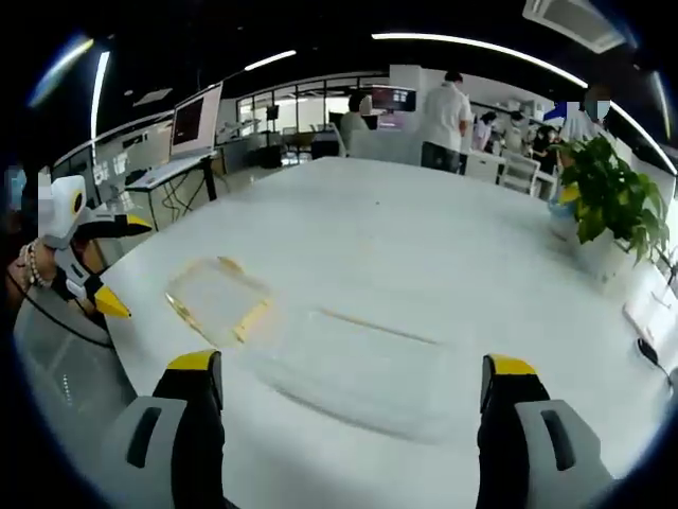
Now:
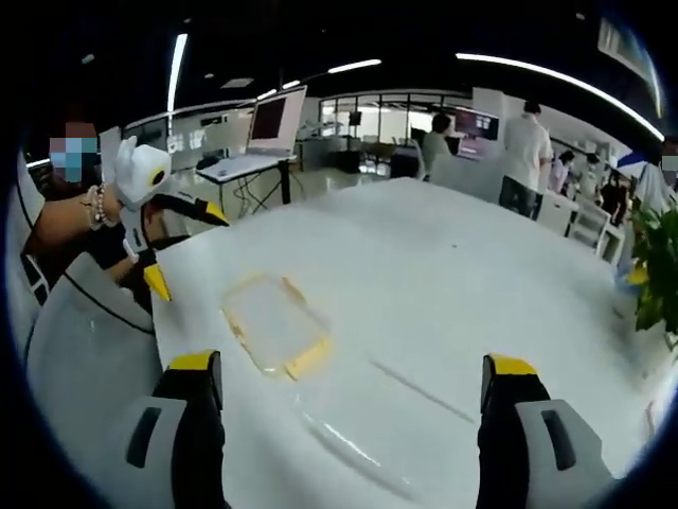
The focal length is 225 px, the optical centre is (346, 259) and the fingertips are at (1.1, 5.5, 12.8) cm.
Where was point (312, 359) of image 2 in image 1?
[256, 318]
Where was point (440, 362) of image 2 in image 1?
[387, 302]
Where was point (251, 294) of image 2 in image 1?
[192, 279]
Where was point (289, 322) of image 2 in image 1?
[231, 295]
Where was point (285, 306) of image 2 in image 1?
[225, 283]
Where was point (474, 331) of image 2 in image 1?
[415, 272]
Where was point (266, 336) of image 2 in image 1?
[211, 312]
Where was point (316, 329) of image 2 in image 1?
[257, 295]
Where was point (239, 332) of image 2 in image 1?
[187, 314]
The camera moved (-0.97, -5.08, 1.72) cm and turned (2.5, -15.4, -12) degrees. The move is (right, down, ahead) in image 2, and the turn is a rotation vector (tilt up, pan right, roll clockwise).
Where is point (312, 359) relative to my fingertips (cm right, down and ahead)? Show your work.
Same point in image 1: (256, 318)
Lens distortion: too large to triangulate
Estimated depth ≈ 24.2 cm
Right of the camera ≈ -4.0 cm
Down from the camera ≈ 11.7 cm
From the fingertips = (right, down, depth) - fingertips = (-4.0, 11.7, 24.2) - (1.1, 5.5, 12.8) = (-5.1, 6.2, 11.4) cm
Between the fingers? no
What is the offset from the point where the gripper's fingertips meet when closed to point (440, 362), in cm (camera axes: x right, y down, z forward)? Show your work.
Same point in image 1: (387, 302)
Lens distortion: too large to triangulate
Estimated depth ≈ 23.7 cm
Right of the camera ≈ 11.4 cm
Down from the camera ≈ 12.6 cm
From the fingertips = (right, down, depth) - fingertips = (11.4, 12.6, 23.7) - (1.1, 5.5, 12.8) = (10.3, 7.1, 10.9) cm
Between the fingers? no
